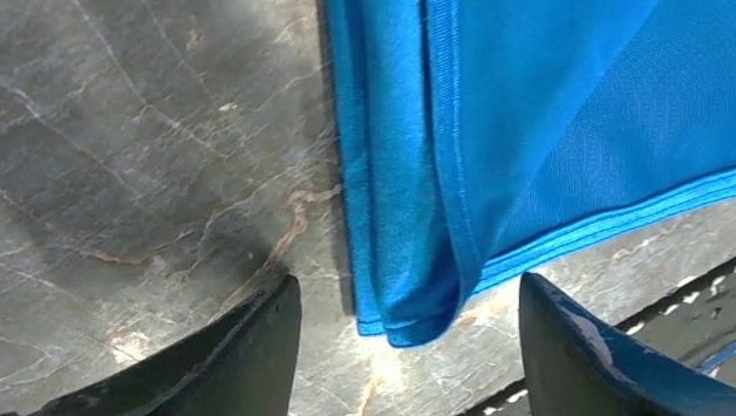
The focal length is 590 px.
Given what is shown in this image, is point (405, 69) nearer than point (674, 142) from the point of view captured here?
Yes

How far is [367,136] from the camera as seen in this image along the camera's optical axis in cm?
13.7

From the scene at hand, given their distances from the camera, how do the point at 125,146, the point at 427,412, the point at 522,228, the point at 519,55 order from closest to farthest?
the point at 125,146 → the point at 519,55 → the point at 522,228 → the point at 427,412

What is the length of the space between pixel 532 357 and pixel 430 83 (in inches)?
2.55

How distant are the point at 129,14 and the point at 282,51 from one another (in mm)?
29

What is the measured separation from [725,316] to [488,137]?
0.205m

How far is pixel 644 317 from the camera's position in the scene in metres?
0.245

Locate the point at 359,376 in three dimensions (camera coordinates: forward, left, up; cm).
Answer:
(18.2, 0.2, -5.2)

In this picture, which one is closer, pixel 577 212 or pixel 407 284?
pixel 407 284

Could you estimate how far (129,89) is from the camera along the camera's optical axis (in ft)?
0.382

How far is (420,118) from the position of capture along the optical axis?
135 mm

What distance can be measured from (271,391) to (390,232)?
50 mm

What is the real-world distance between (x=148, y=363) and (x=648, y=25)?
0.151 meters

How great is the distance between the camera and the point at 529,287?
0.135m

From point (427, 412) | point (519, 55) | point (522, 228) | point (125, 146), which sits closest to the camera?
point (125, 146)

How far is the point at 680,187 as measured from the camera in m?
0.200

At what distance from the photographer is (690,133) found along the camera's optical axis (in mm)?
190

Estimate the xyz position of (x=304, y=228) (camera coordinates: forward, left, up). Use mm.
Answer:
(148, 15, -5)

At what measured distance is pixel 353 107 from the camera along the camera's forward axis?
134 millimetres

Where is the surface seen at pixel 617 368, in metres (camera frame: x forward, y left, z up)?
(0.085, -0.037, -0.024)

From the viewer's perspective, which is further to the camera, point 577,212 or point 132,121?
point 577,212

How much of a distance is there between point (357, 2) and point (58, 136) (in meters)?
0.063

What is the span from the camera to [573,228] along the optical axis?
0.185 m
